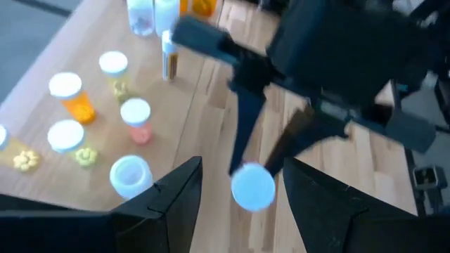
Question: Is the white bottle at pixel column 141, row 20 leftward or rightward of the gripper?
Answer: left

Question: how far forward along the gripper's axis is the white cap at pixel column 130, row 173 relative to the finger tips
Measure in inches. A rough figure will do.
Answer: 3 inches

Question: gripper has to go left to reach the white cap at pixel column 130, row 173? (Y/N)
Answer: Y

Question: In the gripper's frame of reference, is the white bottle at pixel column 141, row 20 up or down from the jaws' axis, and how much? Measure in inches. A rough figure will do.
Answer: up: 4 inches

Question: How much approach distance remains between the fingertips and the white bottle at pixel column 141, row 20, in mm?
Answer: 250 millimetres

